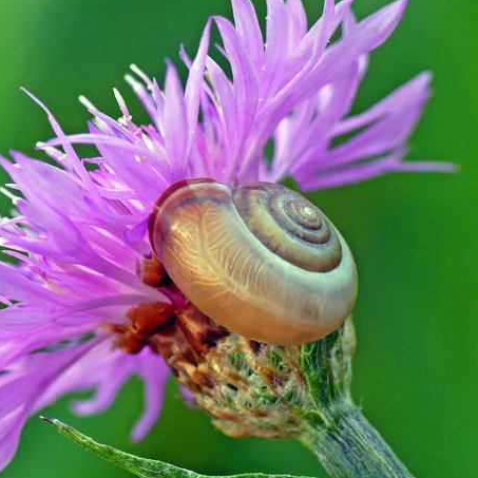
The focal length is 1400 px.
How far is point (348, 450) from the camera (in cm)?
8.9
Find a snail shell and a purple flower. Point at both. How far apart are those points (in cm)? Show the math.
Snail shell: pixel (254, 260), depth ≈ 8.1 cm
Purple flower: pixel (116, 203), depth ≈ 8.9 cm
Difference across the image ≈ 0.9 cm
Depth difference = 8.9 − 8.1 = 0.8 cm
Total distance = √(difference across the image² + depth difference²) = √(0.9² + 0.8²) = 1.2 cm
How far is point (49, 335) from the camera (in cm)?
9.2
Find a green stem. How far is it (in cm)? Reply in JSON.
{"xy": [366, 454], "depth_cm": 8.8}
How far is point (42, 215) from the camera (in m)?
0.084
